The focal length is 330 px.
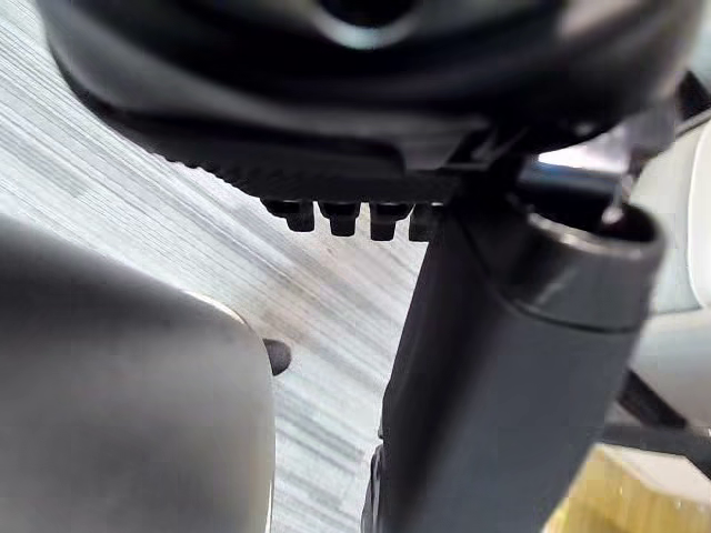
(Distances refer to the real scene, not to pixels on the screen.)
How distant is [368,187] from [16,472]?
0.298 ft

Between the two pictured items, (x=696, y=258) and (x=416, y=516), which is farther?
(x=696, y=258)

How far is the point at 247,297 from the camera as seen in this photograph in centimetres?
54.4

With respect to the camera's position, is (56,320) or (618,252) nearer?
(618,252)

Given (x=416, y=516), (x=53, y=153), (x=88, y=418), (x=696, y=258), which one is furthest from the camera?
(x=696, y=258)

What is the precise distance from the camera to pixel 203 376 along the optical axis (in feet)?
0.43

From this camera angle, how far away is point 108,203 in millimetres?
489

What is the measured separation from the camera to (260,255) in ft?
1.85

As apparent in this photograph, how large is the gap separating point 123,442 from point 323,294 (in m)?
0.51

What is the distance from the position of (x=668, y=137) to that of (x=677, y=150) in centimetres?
103.9

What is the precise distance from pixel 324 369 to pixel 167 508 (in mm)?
489

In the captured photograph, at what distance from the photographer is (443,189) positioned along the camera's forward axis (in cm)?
5.7

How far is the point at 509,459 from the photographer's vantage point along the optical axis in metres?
0.05

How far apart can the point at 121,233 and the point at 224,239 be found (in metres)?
0.14

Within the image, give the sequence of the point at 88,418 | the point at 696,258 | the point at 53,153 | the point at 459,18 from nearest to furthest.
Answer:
the point at 459,18, the point at 88,418, the point at 53,153, the point at 696,258

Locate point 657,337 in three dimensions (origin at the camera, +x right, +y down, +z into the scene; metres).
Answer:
(0.570, 0.105, 0.648)

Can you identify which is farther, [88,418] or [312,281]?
[312,281]

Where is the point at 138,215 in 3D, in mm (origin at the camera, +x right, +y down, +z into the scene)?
(-348, -103, 501)

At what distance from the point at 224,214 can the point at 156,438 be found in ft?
1.68

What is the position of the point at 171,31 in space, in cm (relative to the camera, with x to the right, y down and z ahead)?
(-2.1, -2.7, 3.5)

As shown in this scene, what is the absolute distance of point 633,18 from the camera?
3.2 cm

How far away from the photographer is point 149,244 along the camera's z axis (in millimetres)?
501

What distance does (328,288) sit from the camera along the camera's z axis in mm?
604
